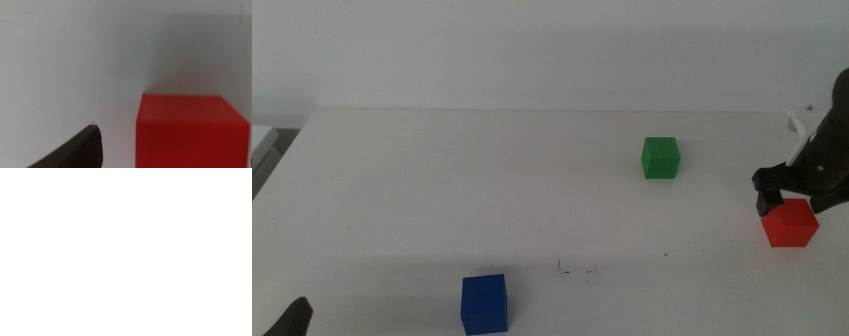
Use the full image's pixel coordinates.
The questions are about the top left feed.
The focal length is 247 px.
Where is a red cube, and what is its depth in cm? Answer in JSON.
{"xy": [191, 134], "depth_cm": 10.6}
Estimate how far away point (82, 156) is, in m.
0.096
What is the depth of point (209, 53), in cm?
14.6
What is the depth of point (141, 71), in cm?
14.6
